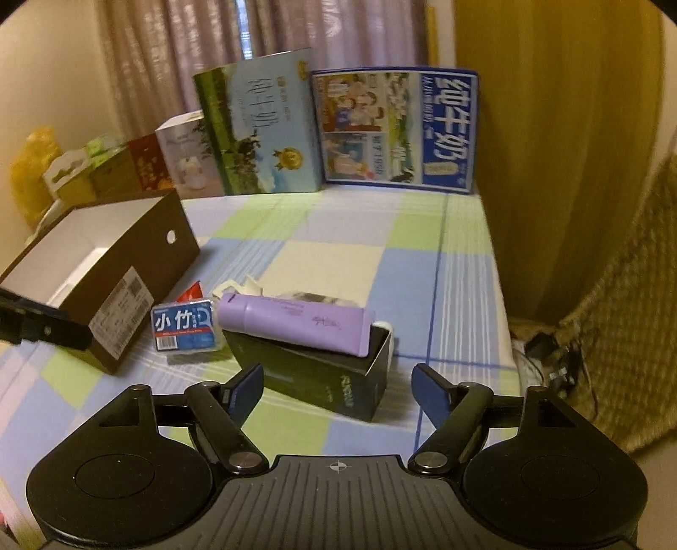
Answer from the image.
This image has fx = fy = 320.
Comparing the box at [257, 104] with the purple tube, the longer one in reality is the box.
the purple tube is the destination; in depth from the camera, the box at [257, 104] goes closer
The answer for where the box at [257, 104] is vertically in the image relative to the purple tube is up.
